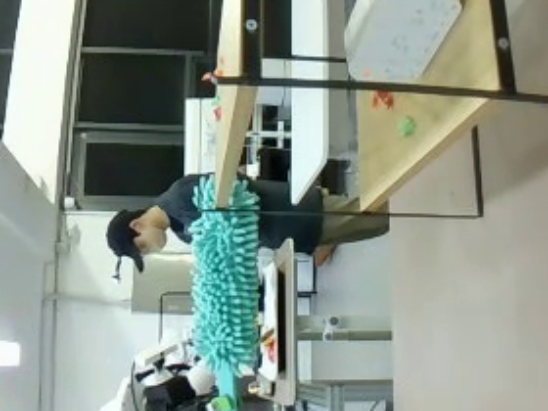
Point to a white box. x=404, y=10
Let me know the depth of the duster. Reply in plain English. It's about 0.93 m away.
